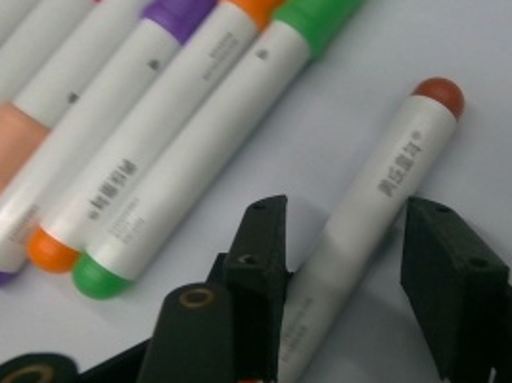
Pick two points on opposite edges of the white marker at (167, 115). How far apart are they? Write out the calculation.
Physical size: about 1.4 cm
Opposite edges: (144, 97), (182, 127)
Apparent size = sqrt((182 - 144)^2 + (127 - 97)^2) = 48 px
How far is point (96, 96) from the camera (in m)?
0.12
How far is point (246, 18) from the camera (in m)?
0.12
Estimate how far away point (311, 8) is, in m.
0.12
